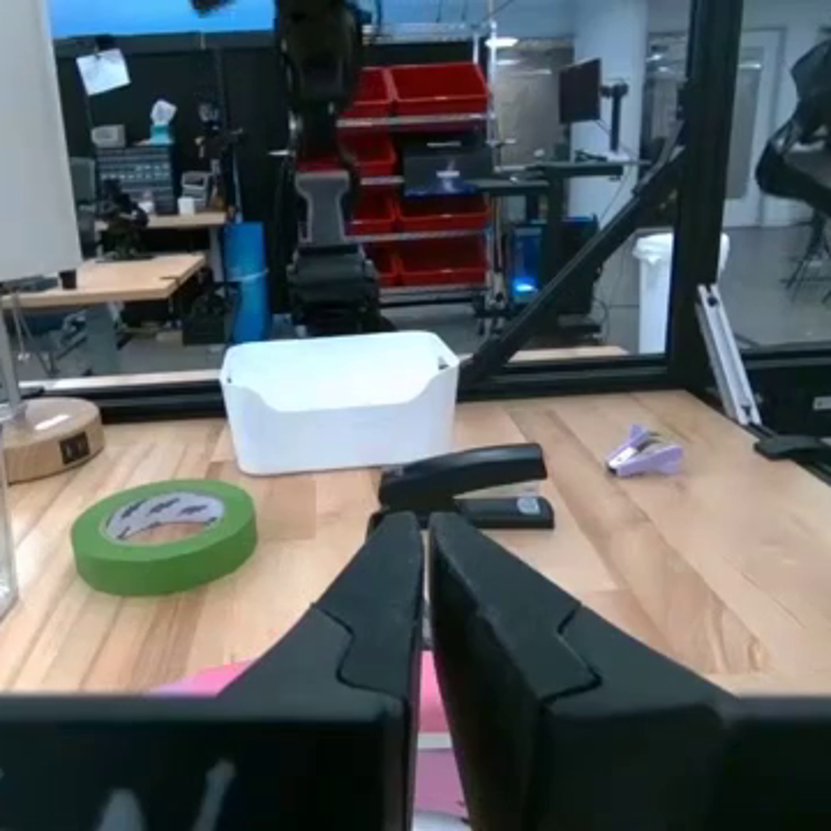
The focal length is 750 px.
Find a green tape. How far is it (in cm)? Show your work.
Location: (125, 566)
Endpoints: (74, 556), (255, 520)
Span in pixels = √((255 - 74)² + (556 - 520)²) = 185 px
True span ≈ 11.4 cm
Depth = focal length × true span / span in pixels = 750 × 11.4 / 185 = 46.2 cm
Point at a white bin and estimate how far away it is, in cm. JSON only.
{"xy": [654, 338], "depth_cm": 84.8}
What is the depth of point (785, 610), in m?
0.409
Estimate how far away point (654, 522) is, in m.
0.508
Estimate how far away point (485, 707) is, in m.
0.077
